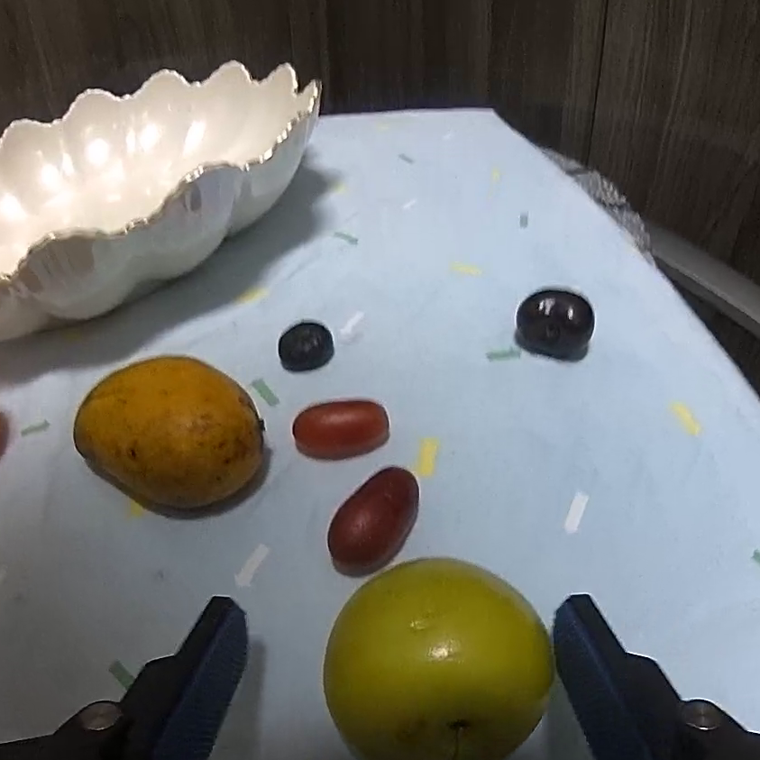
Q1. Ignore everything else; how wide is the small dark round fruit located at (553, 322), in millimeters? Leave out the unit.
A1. 29

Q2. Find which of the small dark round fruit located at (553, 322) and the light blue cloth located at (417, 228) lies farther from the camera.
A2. light blue cloth

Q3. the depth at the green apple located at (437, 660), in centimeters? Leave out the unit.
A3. 9.4

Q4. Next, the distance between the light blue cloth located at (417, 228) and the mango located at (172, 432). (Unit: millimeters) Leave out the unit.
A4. 180

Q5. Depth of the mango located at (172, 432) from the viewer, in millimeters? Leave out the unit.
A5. 148

